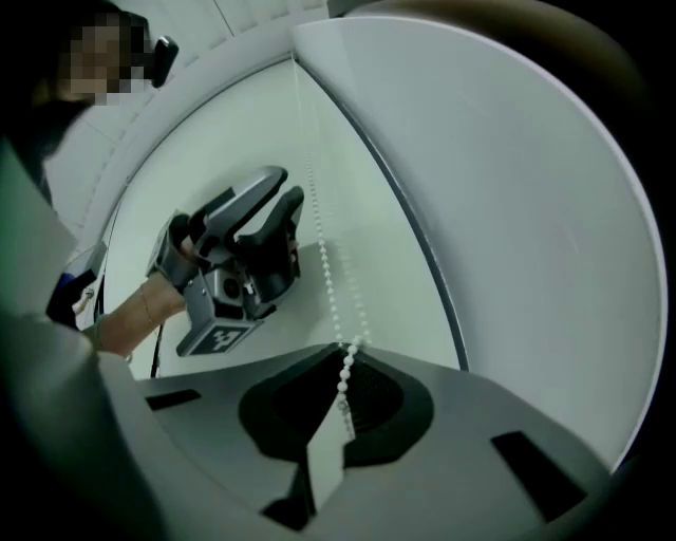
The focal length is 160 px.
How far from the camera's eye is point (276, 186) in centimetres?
12.2

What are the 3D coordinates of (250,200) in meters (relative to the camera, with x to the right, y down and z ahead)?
(-0.074, -0.055, 0.118)

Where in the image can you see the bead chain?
(343, 370)

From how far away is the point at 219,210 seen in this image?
0.109 m

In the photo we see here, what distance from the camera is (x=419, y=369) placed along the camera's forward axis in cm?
6.7

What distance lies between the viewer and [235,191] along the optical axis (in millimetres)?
113

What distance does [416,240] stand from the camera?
260 mm

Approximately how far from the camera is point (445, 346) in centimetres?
22.3

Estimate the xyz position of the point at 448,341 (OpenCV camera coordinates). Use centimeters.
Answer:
(18.2, 12.7, 22.4)

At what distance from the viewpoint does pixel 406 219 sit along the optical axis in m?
0.270

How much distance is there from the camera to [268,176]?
0.376ft
